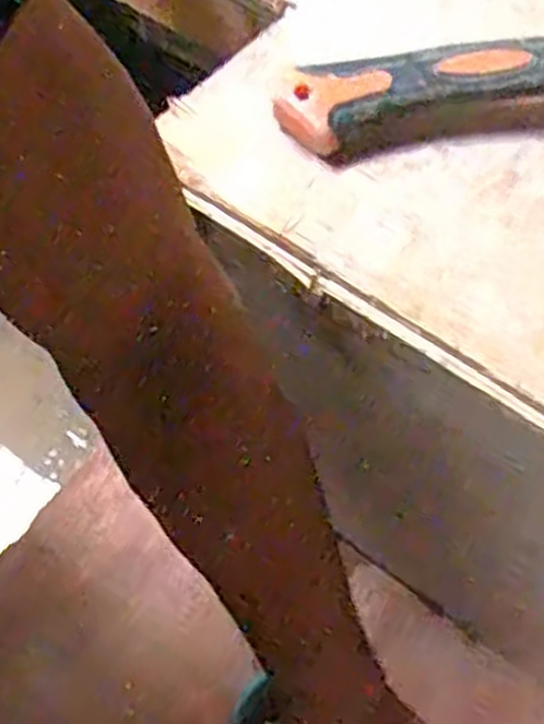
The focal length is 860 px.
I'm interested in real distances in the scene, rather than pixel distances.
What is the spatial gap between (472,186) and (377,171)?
0.053 metres

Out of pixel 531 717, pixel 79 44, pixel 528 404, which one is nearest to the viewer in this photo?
pixel 79 44

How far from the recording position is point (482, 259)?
439mm

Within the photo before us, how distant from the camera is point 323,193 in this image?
45.7 centimetres

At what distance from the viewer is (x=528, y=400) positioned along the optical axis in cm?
39.6

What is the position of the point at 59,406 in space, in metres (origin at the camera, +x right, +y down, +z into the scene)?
(-0.332, 0.066, 1.404)

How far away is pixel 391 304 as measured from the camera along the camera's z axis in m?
0.422

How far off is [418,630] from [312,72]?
0.374 metres

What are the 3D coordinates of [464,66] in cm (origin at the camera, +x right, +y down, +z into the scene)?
(10.8, -16.5, 46.1)

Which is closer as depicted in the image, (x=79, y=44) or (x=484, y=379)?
(x=79, y=44)

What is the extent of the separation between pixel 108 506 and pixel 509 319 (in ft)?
1.147

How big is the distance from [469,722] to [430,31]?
1.488 ft

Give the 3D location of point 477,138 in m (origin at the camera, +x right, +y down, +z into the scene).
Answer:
(0.118, -0.128, 0.478)

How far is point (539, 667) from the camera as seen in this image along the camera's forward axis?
1.910 ft

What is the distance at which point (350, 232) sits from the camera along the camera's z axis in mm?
445

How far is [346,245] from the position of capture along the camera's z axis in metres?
0.441

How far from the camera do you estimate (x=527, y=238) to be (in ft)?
1.466

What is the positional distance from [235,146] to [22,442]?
1.062m

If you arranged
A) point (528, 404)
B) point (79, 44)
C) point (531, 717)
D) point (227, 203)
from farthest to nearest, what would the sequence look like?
point (531, 717) → point (227, 203) → point (528, 404) → point (79, 44)

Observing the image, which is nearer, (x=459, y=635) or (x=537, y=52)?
(x=537, y=52)

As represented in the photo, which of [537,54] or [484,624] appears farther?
[484,624]

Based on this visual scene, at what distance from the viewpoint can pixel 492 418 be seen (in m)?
0.403

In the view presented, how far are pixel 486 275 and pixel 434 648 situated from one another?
0.286 meters
